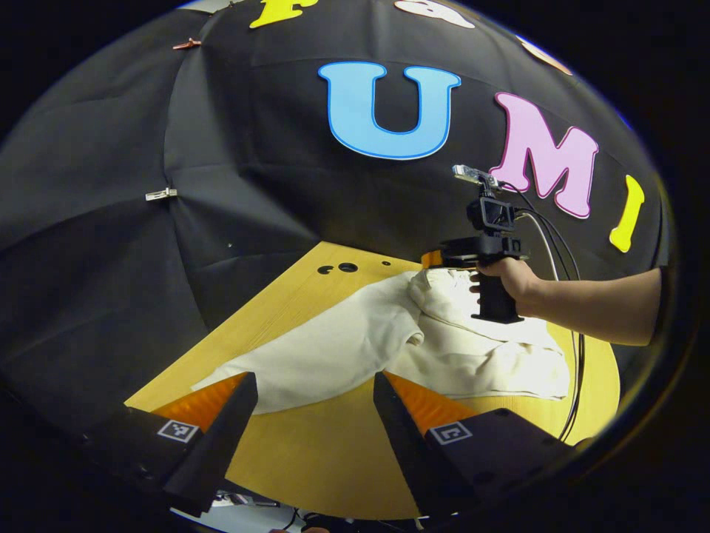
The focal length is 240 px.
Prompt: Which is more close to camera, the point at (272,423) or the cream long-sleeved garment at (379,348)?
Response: point at (272,423)

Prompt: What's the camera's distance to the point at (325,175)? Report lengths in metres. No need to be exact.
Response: 0.61

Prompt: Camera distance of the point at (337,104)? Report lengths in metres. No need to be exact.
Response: 0.44

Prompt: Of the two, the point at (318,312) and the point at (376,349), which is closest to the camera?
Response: point at (376,349)

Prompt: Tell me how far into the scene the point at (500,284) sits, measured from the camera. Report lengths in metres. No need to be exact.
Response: 0.25

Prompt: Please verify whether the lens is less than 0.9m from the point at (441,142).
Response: Yes.

